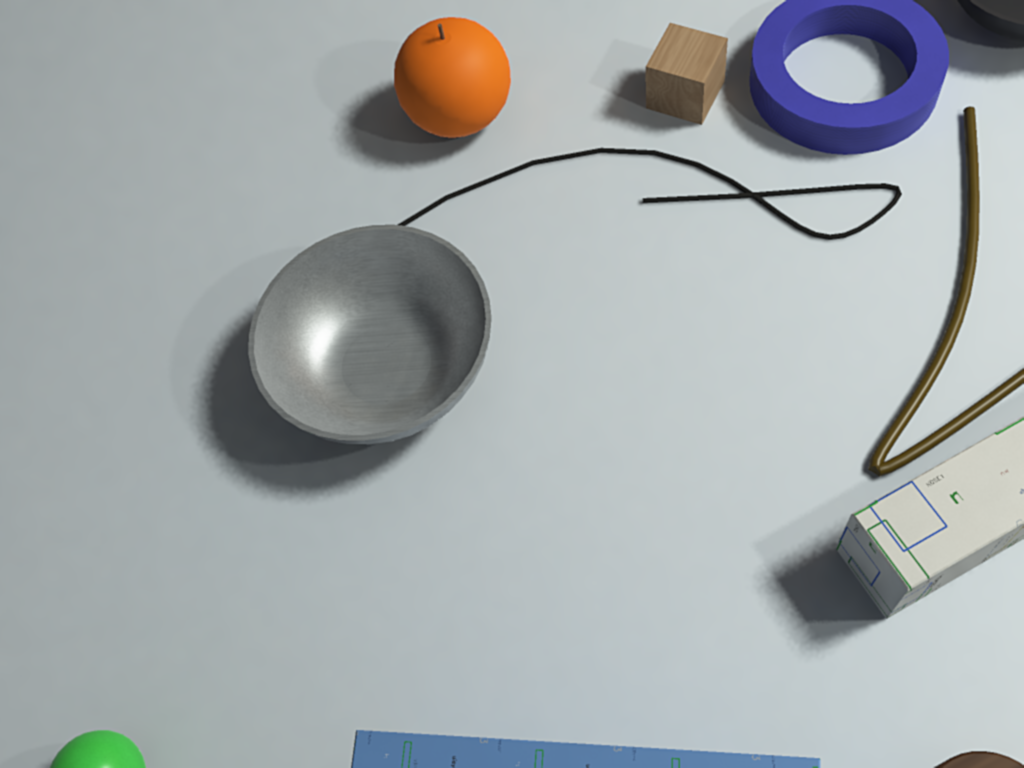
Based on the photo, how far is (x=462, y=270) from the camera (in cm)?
57.6

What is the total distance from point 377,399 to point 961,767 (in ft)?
1.084

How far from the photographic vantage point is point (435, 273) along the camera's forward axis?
0.593 metres

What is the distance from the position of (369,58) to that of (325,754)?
436 millimetres

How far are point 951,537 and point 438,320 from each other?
286 millimetres

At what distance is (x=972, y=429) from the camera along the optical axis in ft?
1.773

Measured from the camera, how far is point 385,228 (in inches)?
23.03

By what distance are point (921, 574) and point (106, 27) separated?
0.633 m

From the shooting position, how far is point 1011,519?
0.468 m

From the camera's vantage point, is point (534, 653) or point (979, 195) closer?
point (534, 653)

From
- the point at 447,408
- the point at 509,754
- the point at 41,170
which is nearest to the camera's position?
the point at 509,754

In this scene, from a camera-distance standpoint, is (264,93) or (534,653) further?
(264,93)

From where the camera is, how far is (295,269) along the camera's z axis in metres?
0.584

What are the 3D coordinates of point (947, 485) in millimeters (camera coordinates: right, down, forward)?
(194, 45, 478)

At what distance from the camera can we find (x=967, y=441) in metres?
0.538

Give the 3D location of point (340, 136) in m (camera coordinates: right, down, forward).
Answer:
(-0.108, -0.156, 0.677)

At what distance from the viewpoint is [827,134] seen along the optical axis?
613 mm
